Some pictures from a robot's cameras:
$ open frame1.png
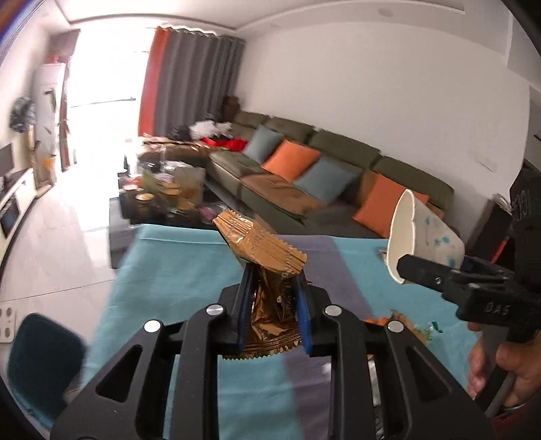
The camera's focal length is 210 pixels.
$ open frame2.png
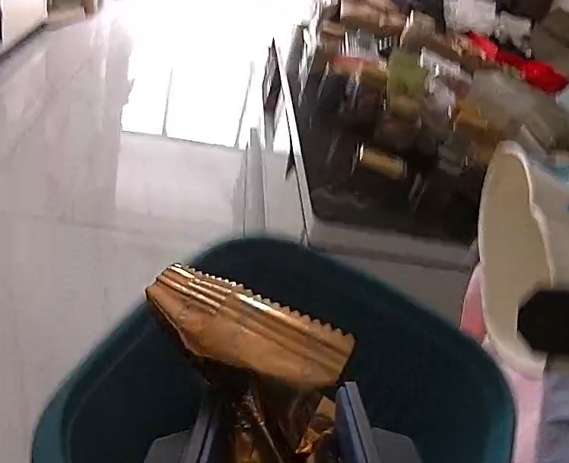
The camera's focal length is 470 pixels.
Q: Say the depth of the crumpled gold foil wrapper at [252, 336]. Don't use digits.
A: twelve centimetres
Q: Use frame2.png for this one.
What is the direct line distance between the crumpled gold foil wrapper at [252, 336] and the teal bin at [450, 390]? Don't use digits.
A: nineteen centimetres
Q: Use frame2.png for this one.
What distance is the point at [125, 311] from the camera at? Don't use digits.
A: one hundred one centimetres
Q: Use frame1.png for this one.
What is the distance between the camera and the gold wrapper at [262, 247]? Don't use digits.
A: twelve centimetres
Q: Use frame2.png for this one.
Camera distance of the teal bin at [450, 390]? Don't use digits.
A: twenty-six centimetres
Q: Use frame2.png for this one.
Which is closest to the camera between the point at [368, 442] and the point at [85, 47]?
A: the point at [368, 442]
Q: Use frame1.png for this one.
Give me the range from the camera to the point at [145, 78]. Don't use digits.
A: two hundred twenty-three centimetres
